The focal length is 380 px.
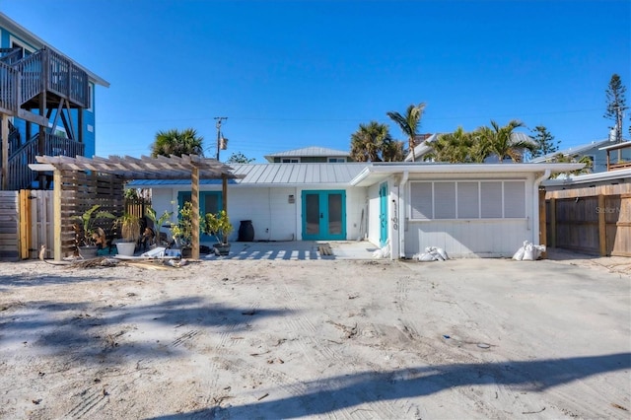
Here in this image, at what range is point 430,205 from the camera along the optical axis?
33.7 feet

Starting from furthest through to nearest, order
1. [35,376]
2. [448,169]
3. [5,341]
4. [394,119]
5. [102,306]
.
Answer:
[394,119]
[448,169]
[102,306]
[5,341]
[35,376]

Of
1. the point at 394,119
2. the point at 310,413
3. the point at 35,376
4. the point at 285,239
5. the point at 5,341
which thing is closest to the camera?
the point at 310,413

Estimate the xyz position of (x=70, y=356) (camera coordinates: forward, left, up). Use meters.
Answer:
(3.59, 2.33, -1.39)

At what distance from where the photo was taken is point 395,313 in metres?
5.18

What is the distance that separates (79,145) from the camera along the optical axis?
1395 centimetres

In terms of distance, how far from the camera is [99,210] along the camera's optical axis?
11.6 metres

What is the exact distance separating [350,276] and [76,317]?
4.82m

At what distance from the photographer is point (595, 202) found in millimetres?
10461

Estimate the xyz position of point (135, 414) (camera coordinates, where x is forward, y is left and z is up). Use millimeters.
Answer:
(2586, 1234, -1403)

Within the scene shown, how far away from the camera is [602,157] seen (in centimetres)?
3116

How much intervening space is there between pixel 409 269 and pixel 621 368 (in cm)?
521

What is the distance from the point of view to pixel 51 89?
12461 millimetres

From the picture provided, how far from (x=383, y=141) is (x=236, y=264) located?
18.4 metres

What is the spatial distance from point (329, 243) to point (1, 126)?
35.2ft

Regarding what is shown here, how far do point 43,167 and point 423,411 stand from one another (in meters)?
10.7

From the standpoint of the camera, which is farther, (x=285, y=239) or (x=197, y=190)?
(x=285, y=239)

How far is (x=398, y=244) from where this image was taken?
397 inches

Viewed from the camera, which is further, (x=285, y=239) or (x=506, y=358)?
(x=285, y=239)

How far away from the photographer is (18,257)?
32.5 ft

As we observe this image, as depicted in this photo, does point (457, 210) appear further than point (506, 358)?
Yes

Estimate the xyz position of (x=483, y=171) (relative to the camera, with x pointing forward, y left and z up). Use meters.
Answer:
(9.80, -4.37, 1.01)

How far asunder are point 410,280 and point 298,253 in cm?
457
